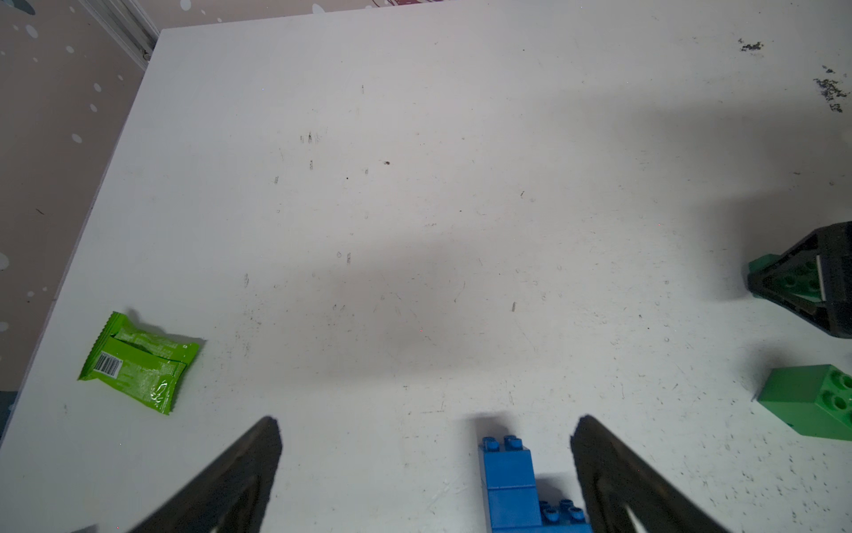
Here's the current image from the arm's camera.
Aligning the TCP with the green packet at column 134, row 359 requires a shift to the left.
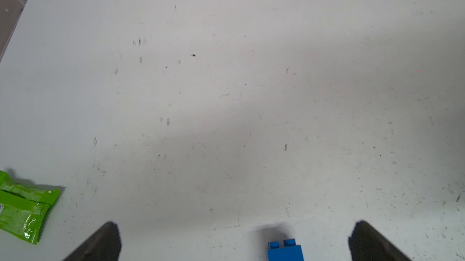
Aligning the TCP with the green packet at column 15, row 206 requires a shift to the left.
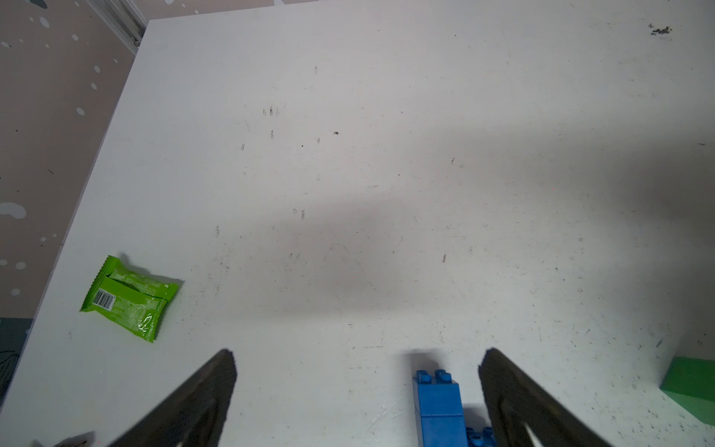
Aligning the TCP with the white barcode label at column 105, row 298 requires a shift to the left.
